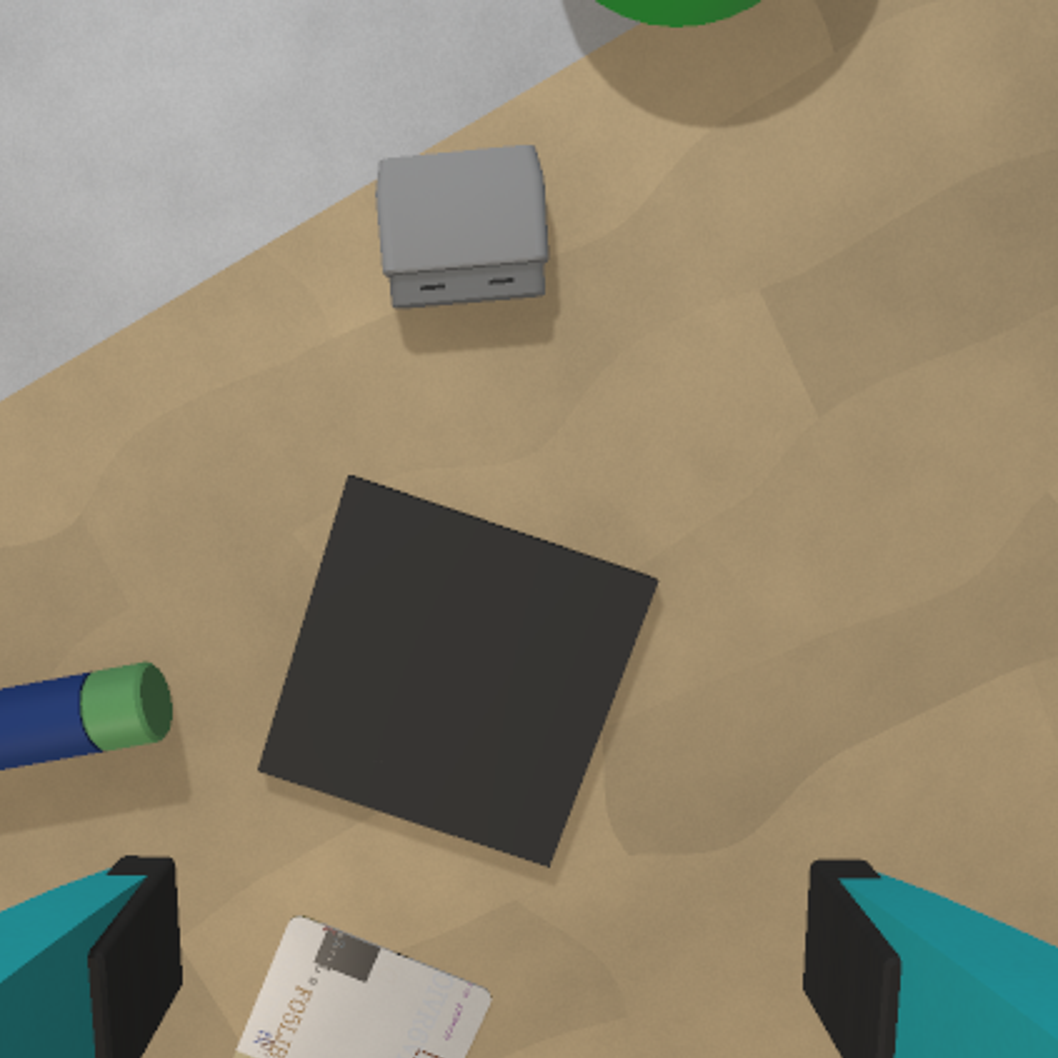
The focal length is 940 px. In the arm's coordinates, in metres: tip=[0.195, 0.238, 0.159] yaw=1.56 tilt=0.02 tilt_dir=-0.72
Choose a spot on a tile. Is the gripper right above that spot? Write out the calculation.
Tile: at (453, 671)
Spot straight below the gripper: (496, 713)
Gap right in the image ≈ -0.009 m
Gap up in the image ≈ 0.009 m
Image right, in the arm's axes = (cos(yaw), sin(yaw)) = (cos(1.56), sin(1.56)) = (0.011, 1.000)
Image up, in the arm's axes = (-sin(yaw), cos(yaw)) = (-1.000, 0.011)
Move = gap right × image right + gap up × image up = -0.009 × (0.011, 1.000) + 0.009 × (-1.000, 0.011) = (-0.009, -0.009) m
Target = tip + move = (0.195, 0.238) + (-0.009, -0.009) = (0.186, 0.229) m
Length of the move = √((-0.009)² + (-0.009)²) = 0.013 m
Lined up (within 0.02 m)? 0.013 < 0.02, so yes
